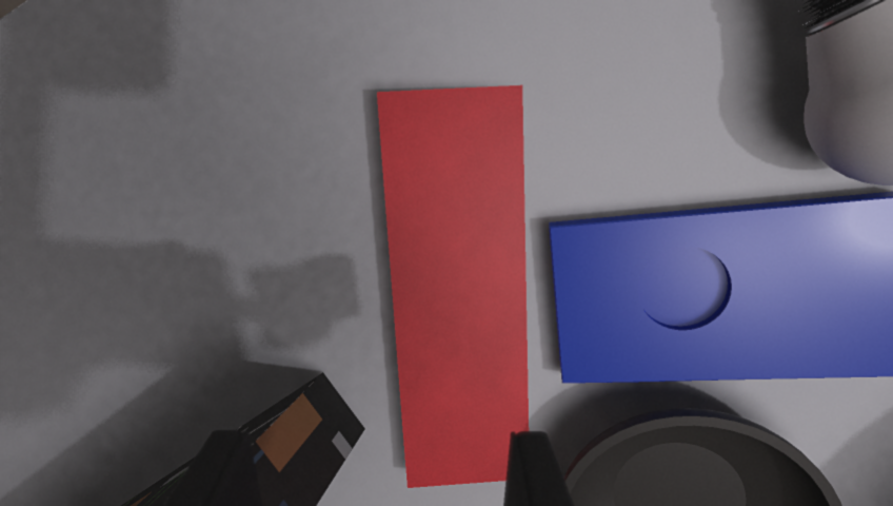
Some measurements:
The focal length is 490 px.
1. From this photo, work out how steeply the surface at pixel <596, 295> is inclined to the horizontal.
0 deg
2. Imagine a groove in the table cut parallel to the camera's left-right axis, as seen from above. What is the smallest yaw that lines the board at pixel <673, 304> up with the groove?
7 deg
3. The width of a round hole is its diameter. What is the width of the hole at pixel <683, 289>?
2.9 cm
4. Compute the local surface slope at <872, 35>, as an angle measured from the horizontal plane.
33 deg
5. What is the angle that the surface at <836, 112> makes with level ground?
67 deg
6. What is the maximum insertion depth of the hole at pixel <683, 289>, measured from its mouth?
0.4 cm
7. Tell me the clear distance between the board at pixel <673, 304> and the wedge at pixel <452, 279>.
0.8 cm
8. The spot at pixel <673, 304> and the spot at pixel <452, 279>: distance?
7.8 cm
